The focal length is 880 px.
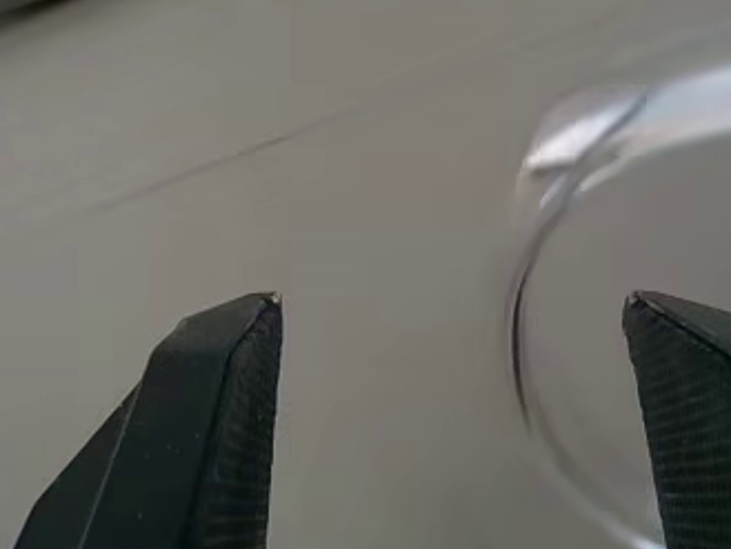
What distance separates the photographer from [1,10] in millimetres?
364

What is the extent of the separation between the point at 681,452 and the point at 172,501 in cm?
5.1

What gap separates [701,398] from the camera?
0.08 metres

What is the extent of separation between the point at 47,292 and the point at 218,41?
0.13 m

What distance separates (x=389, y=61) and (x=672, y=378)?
20.7cm

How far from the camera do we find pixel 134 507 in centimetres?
6.4

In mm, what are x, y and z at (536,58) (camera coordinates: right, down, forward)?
(51, -64, 260)

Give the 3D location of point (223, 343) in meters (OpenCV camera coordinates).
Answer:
(-0.013, 0.006, 0.081)

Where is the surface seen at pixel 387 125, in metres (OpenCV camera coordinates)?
(0.007, -0.043, 0.251)

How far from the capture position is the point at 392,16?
0.31 metres

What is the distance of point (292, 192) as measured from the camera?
0.778 feet

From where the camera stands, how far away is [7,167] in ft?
0.95

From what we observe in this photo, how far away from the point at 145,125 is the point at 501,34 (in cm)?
11.9

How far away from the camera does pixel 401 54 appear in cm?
28.2

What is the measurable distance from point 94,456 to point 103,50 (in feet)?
1.00

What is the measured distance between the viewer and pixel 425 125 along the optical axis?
24.6cm

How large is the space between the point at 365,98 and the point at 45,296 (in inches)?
4.29

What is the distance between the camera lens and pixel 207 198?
24.5cm
